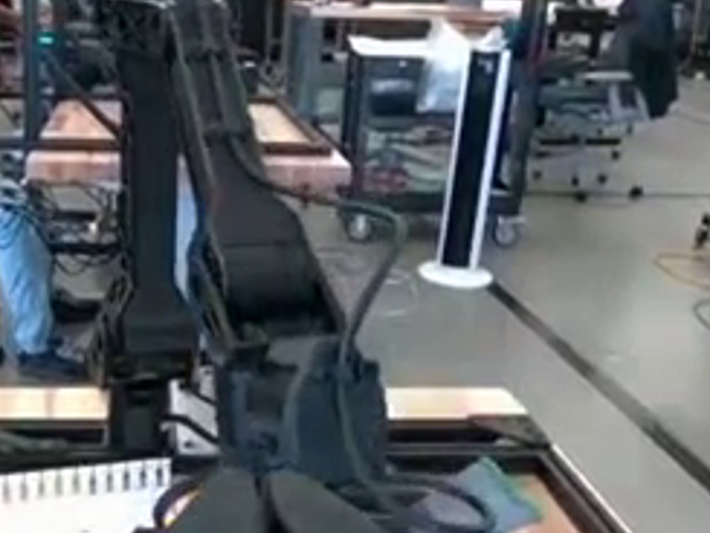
Point (102, 525) closer than point (641, 317)? (Y/N)
Answer:
Y
Tell me which of point (499, 131) and point (633, 76) sits nearer to the lens.
Answer:
point (499, 131)
What depth would a depth sensor at the camera report for point (244, 227)?
Answer:
0.57 m
Find the depth of point (685, 276).
Answer:
4.22 m
